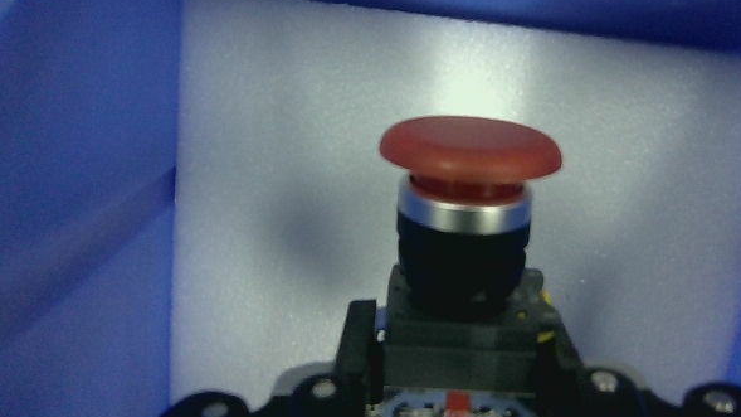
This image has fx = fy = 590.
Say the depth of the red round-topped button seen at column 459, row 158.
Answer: About 12.8 cm
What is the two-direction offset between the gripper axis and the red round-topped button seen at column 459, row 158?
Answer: Right by 0.0 cm / up by 5.3 cm
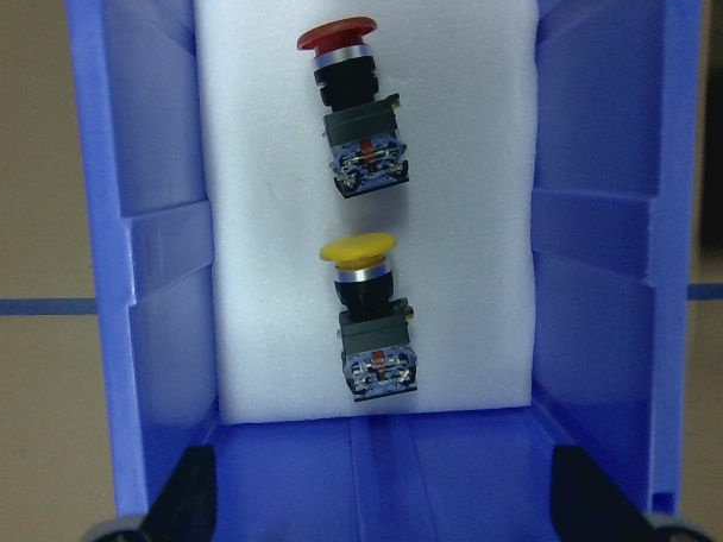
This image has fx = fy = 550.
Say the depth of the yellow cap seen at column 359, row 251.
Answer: About 26.1 cm
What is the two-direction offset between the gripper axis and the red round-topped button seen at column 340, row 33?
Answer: Left by 1.6 cm / up by 14.8 cm
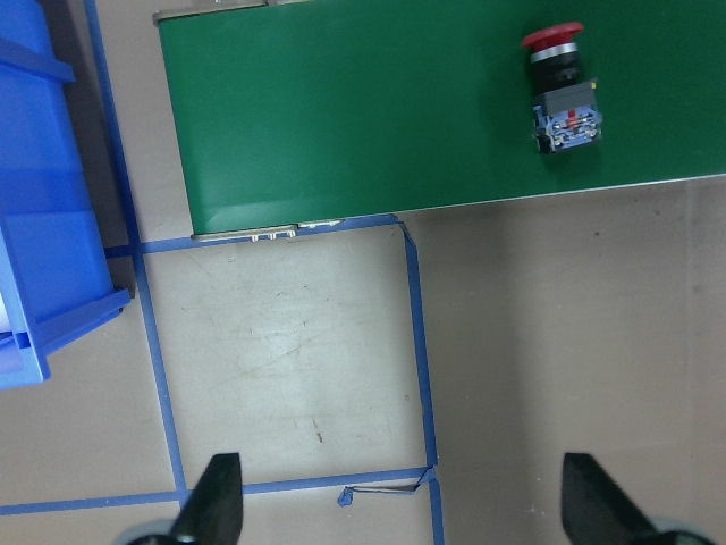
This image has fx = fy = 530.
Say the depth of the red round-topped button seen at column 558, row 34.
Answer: About 34.1 cm
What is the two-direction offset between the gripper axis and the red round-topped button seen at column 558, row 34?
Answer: Right by 11.1 cm / up by 19.1 cm
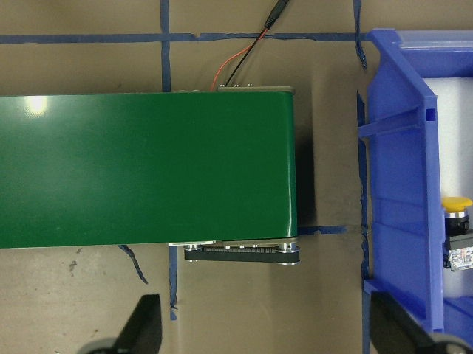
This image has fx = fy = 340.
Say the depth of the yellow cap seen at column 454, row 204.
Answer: About 37.6 cm
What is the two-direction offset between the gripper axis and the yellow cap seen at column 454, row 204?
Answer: Right by 22.5 cm / up by 0.3 cm
